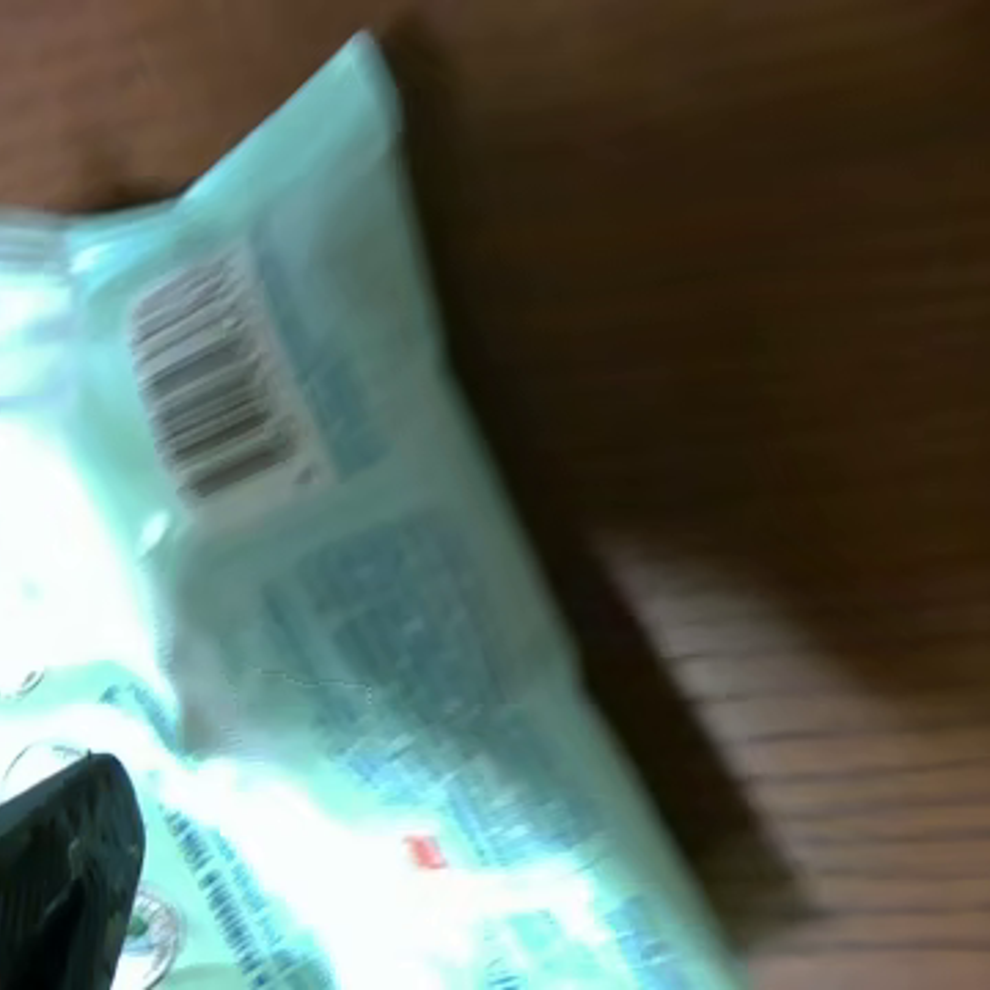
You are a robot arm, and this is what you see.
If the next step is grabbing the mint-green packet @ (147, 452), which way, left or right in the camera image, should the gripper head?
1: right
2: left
2
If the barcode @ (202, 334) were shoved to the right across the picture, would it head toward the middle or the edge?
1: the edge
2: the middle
2
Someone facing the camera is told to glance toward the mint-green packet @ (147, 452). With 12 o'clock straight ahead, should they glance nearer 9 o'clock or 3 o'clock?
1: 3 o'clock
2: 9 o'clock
1
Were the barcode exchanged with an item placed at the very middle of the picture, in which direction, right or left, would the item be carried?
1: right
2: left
2
